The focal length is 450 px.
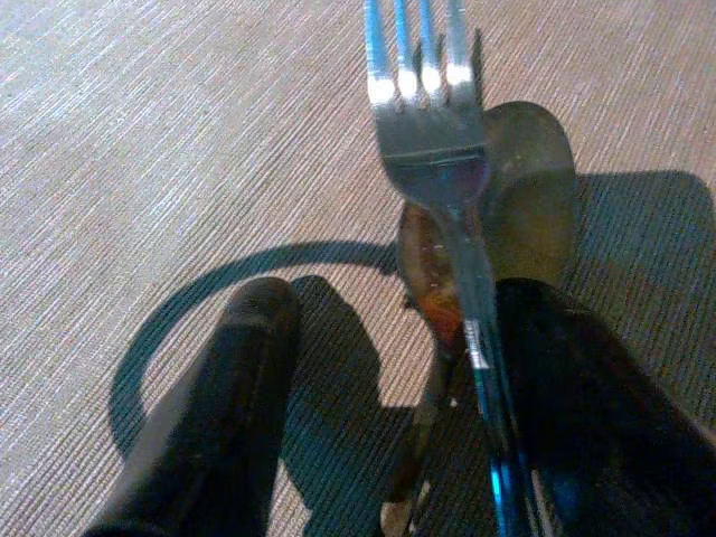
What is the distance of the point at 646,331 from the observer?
3.94 inches

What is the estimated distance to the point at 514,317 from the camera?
0.291 feet

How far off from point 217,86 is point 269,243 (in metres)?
0.057

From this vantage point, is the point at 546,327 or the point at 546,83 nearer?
the point at 546,327

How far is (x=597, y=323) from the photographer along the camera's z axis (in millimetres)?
75

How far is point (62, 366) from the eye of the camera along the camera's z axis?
0.103 meters

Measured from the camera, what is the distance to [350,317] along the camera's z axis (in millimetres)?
106

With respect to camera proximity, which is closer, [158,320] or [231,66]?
[158,320]

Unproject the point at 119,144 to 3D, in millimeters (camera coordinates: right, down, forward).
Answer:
(-68, -34, 130)

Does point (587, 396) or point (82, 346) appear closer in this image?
point (587, 396)

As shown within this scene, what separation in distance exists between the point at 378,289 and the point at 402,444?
0.114 ft

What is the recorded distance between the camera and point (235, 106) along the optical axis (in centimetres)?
13.3

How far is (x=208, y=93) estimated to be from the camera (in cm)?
13.6

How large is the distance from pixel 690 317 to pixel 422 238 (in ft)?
0.206

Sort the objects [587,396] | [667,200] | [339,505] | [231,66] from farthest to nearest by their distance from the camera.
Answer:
[231,66] > [667,200] > [339,505] > [587,396]

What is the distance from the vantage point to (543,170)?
0.116m

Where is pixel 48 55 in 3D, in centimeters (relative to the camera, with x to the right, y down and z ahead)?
(-10.2, -6.9, 15.0)

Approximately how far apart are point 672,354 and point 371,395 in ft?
0.217

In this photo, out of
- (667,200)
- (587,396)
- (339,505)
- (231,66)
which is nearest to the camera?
(587,396)

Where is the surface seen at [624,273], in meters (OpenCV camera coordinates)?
(0.063, 0.002, 0.106)

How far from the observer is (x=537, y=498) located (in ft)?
0.259

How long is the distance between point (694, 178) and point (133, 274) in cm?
14.3

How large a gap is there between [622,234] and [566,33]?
6.8 cm
